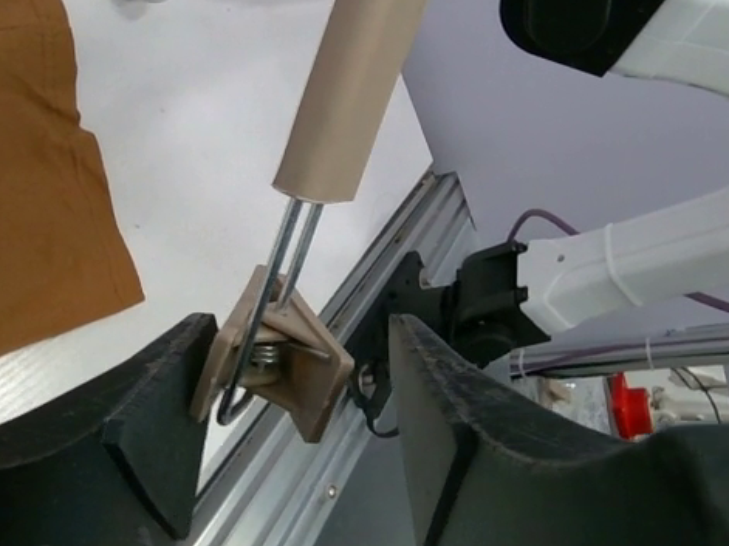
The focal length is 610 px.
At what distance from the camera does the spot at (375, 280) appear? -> Approx. 56.7 centimeters.
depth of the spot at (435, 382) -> Approx. 10.1 centimeters.
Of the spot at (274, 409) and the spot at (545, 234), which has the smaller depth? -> The spot at (274, 409).
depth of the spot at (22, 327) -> Approx. 26.6 centimeters.
